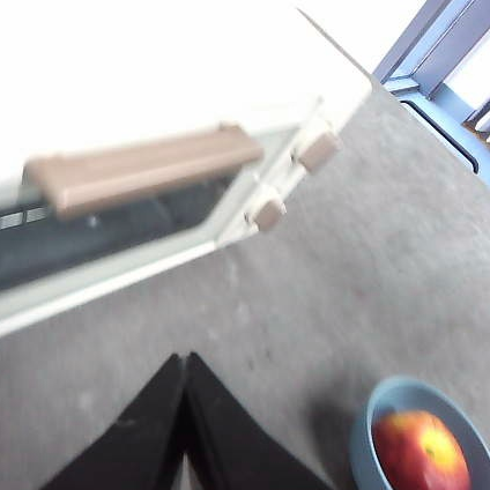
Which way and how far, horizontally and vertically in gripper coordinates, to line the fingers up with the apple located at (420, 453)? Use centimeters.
To line the gripper up with the apple located at (420, 453) in its own frame, it should move 16.9 cm to the right and 20.7 cm down.
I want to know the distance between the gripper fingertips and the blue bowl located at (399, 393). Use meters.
The blue bowl located at (399, 393) is 0.371 m away.
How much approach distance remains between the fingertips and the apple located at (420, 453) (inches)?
Something like 7.9 in.
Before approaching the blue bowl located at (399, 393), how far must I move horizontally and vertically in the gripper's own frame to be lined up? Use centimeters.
To center the blue bowl located at (399, 393) on the tool axis, the gripper moves 17.5 cm to the right and 20.0 cm down.
